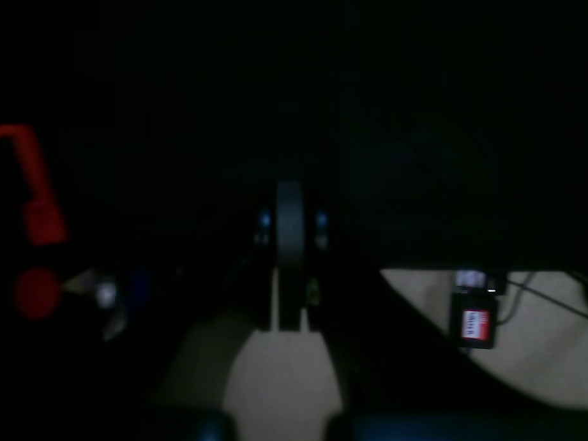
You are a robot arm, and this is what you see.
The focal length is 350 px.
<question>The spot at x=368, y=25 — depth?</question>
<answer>Approx. 13.6 cm</answer>
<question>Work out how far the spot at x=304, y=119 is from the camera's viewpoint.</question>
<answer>Approx. 14.6 cm</answer>
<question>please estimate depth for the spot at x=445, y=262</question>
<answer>Approx. 15.2 cm</answer>
